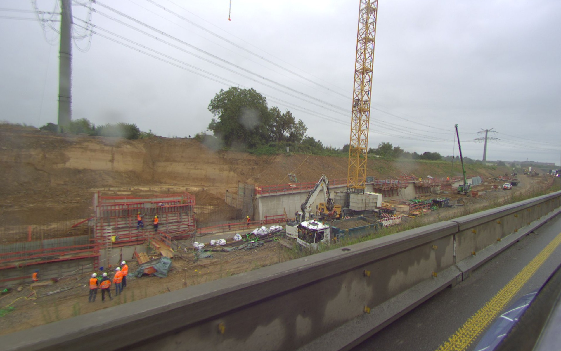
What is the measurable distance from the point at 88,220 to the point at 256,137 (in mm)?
38221

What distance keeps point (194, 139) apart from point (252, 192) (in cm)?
2675

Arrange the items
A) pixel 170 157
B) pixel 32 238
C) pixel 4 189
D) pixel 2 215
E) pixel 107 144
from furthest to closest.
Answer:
pixel 170 157 > pixel 107 144 > pixel 4 189 > pixel 2 215 > pixel 32 238

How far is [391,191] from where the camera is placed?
65.2m

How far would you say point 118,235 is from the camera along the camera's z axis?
99.8 ft

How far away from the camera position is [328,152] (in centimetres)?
7495

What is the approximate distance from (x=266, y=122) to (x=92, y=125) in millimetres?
38957

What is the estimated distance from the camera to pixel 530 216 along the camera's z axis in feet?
24.1

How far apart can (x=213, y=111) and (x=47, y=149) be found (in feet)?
110

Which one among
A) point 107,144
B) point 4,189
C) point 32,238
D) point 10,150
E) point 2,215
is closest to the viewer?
point 32,238

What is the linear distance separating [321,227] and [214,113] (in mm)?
53329

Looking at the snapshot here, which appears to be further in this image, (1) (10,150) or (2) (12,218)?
(1) (10,150)

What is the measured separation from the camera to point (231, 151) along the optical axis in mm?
62759

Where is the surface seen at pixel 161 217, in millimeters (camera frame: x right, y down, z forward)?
(-13140, 4965, 33124)

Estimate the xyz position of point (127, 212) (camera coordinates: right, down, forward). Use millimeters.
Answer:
(-15976, 4197, 31126)

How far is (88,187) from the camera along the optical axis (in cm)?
4583

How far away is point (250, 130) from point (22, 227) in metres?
47.2

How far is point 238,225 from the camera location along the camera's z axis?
136 feet

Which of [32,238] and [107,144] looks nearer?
[32,238]

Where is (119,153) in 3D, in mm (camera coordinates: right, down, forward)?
(-29190, -3290, 53765)

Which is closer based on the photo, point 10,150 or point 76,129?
point 10,150

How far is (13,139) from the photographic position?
46672mm

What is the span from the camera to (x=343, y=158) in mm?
70133
